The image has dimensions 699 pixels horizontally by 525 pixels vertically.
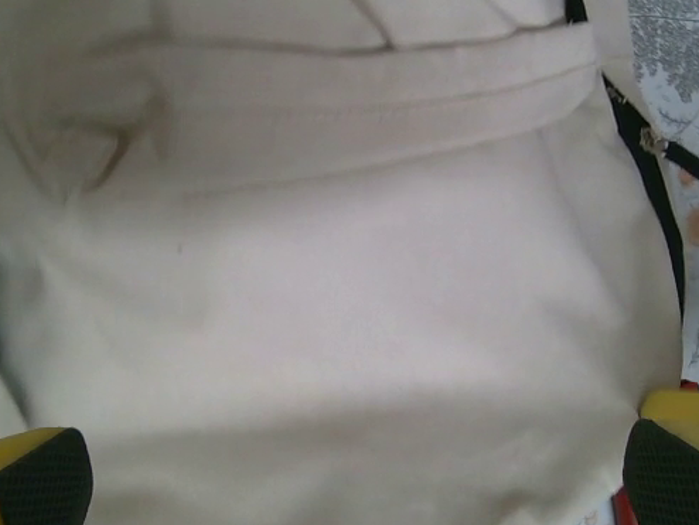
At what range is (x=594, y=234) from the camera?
0.824 ft

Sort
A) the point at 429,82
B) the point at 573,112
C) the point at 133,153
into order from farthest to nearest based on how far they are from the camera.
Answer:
the point at 573,112 > the point at 429,82 > the point at 133,153

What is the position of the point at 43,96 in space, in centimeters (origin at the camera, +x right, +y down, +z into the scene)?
(-9.3, -5.0, 16.4)

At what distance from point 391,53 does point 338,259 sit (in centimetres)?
7.8

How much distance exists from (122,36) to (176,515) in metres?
0.156

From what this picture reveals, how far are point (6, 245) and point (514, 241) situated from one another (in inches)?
7.20

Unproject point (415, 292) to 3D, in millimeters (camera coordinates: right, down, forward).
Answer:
(25, 11, 212)

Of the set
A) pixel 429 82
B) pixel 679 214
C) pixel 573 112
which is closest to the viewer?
pixel 429 82

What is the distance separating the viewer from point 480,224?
0.221m

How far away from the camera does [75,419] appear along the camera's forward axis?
0.172 metres

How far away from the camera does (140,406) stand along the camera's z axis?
178 mm

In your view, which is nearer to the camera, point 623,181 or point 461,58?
point 461,58

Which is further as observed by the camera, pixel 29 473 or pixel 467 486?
pixel 467 486

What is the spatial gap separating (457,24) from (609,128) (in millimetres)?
102

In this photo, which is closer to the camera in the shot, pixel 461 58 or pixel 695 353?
pixel 461 58

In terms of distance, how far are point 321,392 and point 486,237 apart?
0.089m

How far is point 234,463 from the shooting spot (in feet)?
0.625

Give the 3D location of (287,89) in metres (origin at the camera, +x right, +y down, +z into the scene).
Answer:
(-0.021, -0.058, 0.183)

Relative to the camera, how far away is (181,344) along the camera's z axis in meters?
0.180

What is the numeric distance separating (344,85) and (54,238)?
4.16 inches

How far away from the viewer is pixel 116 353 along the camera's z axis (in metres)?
0.174

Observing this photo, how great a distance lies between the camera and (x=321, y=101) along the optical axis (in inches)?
7.38

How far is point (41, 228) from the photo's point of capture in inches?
6.42
